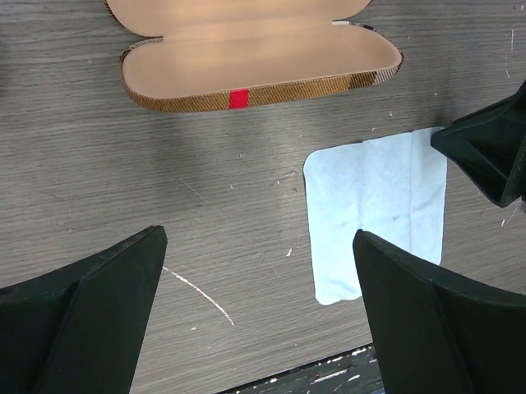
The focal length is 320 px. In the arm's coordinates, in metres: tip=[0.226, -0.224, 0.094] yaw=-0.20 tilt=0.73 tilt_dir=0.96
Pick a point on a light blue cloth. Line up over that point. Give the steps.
Light blue cloth: at (380, 186)
Going straight down, the gripper lands at: (220, 197)
Offset right in the image ~ 0.132 m
Offset up in the image ~ 0.001 m
Image right, in the arm's axes = (cos(yaw), sin(yaw)) = (cos(-0.20), sin(-0.20)) = (0.980, -0.199)
Image up, in the arm's axes = (-sin(yaw), cos(yaw)) = (0.199, 0.980)
Move = offset right * image right + offset up * image up = 0.132 * (0.980, -0.199) + 0.001 * (0.199, 0.980) = (0.130, -0.025) m
Goal = tip + move = (0.226, -0.224) + (0.130, -0.025) = (0.356, -0.249) m
Distance to move = sqrt(0.130**2 + (-0.025)**2) = 0.132 m
Lined up already (within 0.02 m)? 0.132 >= 0.02, so no
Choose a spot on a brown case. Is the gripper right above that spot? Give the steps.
Brown case: at (212, 55)
Going straight down, the gripper lands at: (220, 197)
Offset right in the image ~ -0.006 m
Offset up in the image ~ 0.090 m
Image right, in the arm's axes = (cos(yaw), sin(yaw)) = (cos(-0.20), sin(-0.20)) = (0.980, -0.199)
Image up, in the arm's axes = (-sin(yaw), cos(yaw)) = (0.199, 0.980)
Move = offset right * image right + offset up * image up = -0.006 * (0.980, -0.199) + 0.090 * (0.199, 0.980) = (0.012, 0.089) m
Goal = tip + move = (0.226, -0.224) + (0.012, 0.089) = (0.238, -0.135) m
Distance to move = sqrt(0.012**2 + 0.089**2) = 0.090 m
Lined up (within 0.02 m)? 0.090 >= 0.02, so no
